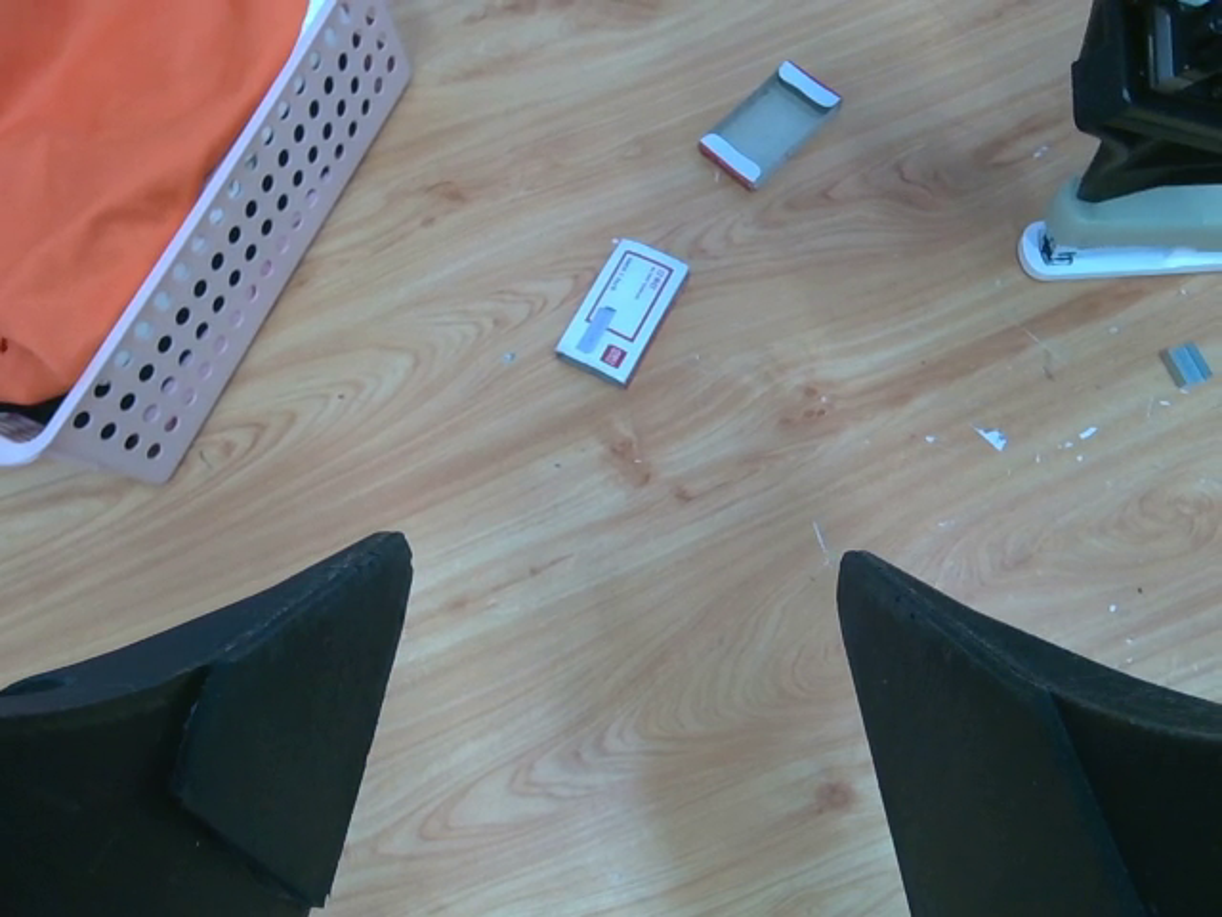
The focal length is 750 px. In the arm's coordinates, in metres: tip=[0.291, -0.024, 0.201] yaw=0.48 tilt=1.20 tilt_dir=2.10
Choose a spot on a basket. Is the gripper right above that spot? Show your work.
Basket: pixel (134, 415)
Going straight down, the gripper lands at: (672, 644)
Gap right in the image ≈ -0.236 m
Gap up in the image ≈ 0.089 m
Image right, in the arm's axes = (cos(yaw), sin(yaw)) = (cos(0.48), sin(0.48)) = (0.887, 0.462)
Image up, in the arm's axes = (-sin(yaw), cos(yaw)) = (-0.462, 0.887)
Move = gap right × image right + gap up × image up = -0.236 × (0.887, 0.462) + 0.089 × (-0.462, 0.887) = (-0.250, -0.030) m
Goal = tip + move = (0.291, -0.024) + (-0.250, -0.030) = (0.041, -0.054) m
Distance to move = √((-0.250)² + (-0.030)²) = 0.252 m
Lined up (within 0.02 m)? 0.252 ≥ 0.02, so no
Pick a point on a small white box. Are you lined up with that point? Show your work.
Small white box: pixel (608, 335)
Going straight down, the gripper lands at: (672, 644)
Gap right in the image ≈ -0.030 m
Gap up in the image ≈ 0.142 m
Image right, in the arm's axes = (cos(yaw), sin(yaw)) = (cos(0.48), sin(0.48)) = (0.887, 0.462)
Image up, in the arm's axes = (-sin(yaw), cos(yaw)) = (-0.462, 0.887)
Move = gap right × image right + gap up × image up = -0.030 × (0.887, 0.462) + 0.142 × (-0.462, 0.887) = (-0.092, 0.112) m
Goal = tip + move = (0.291, -0.024) + (-0.092, 0.112) = (0.199, 0.088) m
Distance to move = √((-0.092)² + 0.112²) = 0.145 m
Lined up (within 0.02 m)? 0.145 ≥ 0.02, so no
